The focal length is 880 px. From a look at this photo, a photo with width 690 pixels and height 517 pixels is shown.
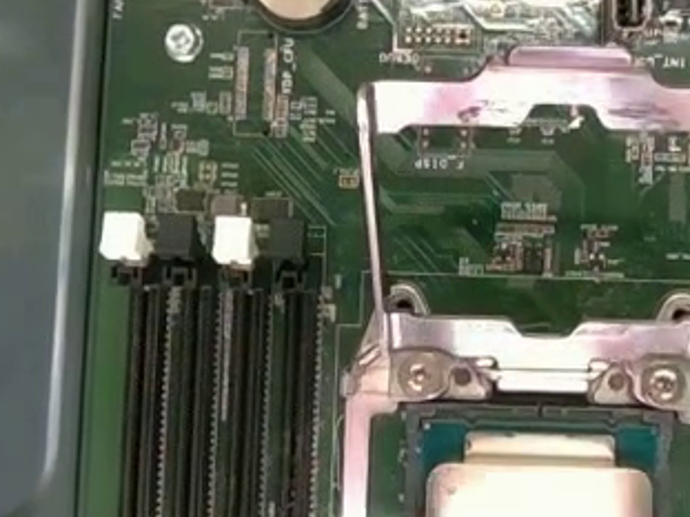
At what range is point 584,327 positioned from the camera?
0.161 metres

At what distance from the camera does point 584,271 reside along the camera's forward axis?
0.560 ft

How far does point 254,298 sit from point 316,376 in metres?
0.019

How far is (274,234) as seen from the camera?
0.541 feet

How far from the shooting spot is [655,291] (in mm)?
168

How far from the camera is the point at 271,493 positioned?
0.587 feet

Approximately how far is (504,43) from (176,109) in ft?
0.222

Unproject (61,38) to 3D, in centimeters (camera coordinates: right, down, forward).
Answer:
(-5.4, -4.2, 17.5)

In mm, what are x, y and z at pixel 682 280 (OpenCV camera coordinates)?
(67, 5, 168)

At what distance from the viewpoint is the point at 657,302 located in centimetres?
16.8

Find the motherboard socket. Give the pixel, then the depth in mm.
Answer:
(542, 376), 166 mm

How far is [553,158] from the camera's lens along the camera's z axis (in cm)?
17.2

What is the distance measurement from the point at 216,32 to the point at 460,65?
0.050 metres

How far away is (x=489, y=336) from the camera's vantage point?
0.538 feet

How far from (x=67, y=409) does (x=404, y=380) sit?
66 millimetres
